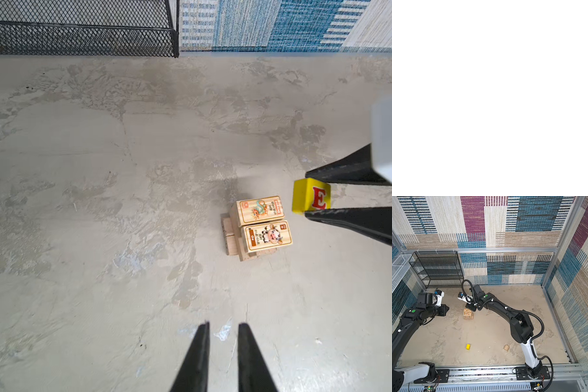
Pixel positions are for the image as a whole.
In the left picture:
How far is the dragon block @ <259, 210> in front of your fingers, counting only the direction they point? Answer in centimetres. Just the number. 17.6
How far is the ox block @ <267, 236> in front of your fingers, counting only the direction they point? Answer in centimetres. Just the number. 15.4
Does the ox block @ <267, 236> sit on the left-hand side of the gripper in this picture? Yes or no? no
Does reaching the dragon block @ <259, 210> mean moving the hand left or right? right
